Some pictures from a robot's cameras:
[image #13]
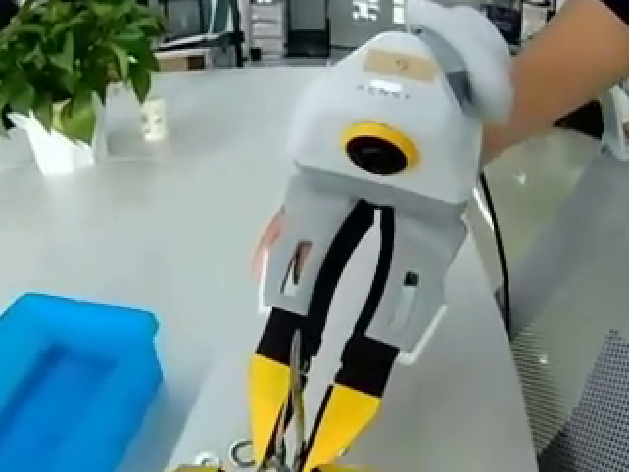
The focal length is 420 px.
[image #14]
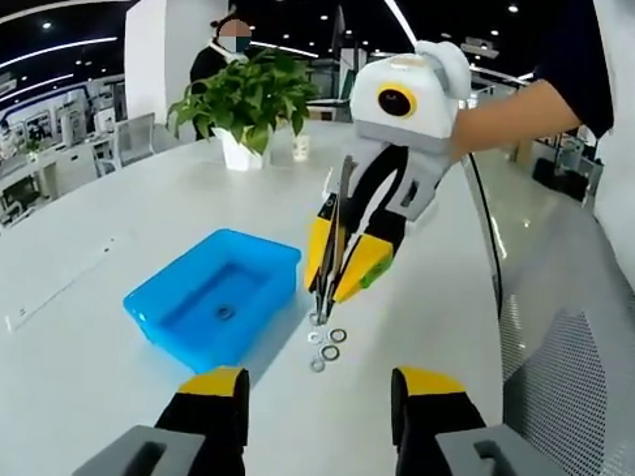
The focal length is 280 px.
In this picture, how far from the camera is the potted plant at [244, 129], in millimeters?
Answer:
The potted plant at [244, 129] sits about 619 mm away.
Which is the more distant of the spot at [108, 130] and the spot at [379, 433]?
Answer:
The spot at [108, 130] is further away.
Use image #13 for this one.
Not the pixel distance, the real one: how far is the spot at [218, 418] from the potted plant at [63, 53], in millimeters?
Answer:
They're about 497 mm apart.
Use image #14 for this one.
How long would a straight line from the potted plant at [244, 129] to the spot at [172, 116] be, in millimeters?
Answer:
Somewhere around 201 mm.
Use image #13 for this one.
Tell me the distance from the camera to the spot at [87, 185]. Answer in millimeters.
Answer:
Around 563 mm.
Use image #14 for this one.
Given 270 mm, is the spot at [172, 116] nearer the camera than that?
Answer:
No.
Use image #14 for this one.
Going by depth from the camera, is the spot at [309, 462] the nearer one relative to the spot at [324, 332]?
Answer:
Yes.
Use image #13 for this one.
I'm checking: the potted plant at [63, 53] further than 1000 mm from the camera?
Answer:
No.
